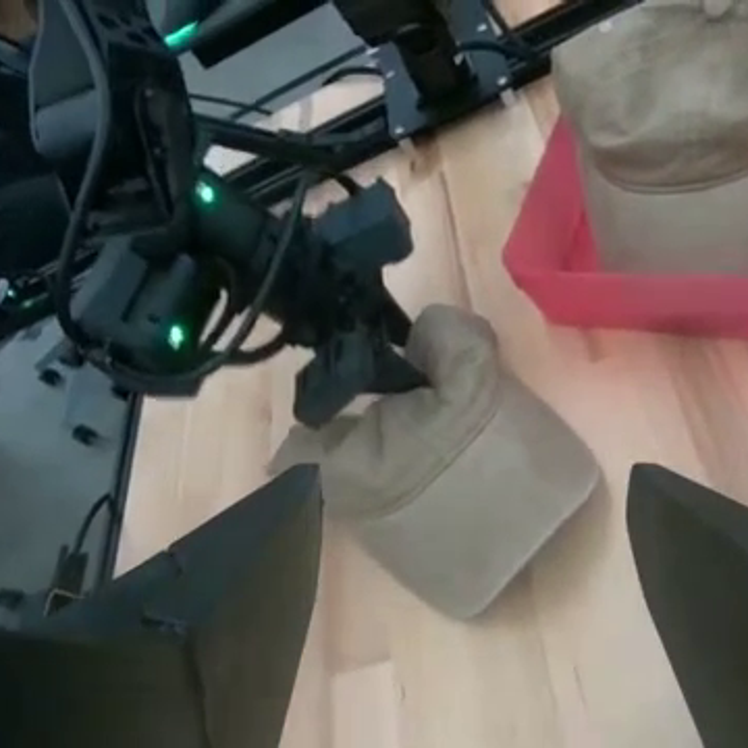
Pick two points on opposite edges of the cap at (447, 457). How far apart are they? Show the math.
True size ≈ 14.5 cm
Edge pixels: (362, 547), (519, 381)
Size in pixels = √((519 − 362)² + (547 − 381)²) = 228 px
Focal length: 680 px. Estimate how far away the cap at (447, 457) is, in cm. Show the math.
Distance from the camera = focal length × true size / size in pixels = 680 × 14.5 / 228 = 43.2 cm
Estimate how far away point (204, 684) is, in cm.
6.1
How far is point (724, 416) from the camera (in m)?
0.394
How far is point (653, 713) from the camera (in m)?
0.330
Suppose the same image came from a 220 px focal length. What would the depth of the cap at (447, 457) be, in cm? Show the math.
Distance from the camera = focal length × true size / size in pixels = 220 × 14.5 / 228 = 14.0 cm
